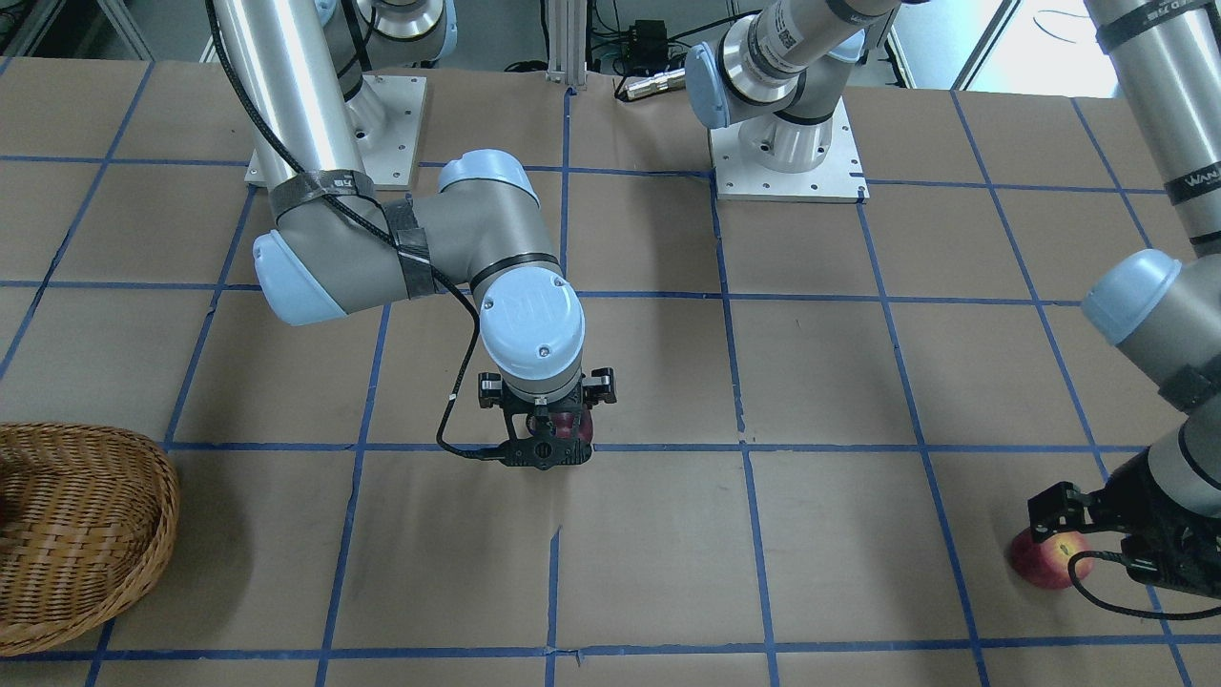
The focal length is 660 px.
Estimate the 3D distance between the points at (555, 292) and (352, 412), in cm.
49.4
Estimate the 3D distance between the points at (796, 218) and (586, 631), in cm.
69.5
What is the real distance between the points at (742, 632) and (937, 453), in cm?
35.4
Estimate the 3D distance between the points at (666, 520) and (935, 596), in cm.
32.5
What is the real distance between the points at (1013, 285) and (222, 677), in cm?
116.3
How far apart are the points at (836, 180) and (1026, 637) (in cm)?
70.0
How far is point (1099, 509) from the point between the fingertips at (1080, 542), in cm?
10.5
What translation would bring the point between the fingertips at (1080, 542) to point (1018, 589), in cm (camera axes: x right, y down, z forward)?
-0.8, 8.3, 9.4
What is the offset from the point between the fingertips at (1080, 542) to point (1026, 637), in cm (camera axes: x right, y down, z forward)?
-1.6, 12.9, 6.6
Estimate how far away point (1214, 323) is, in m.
0.49
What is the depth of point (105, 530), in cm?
76.0
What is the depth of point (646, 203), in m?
1.06
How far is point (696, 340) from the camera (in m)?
0.94
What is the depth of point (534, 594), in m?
0.77
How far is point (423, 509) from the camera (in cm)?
80.5
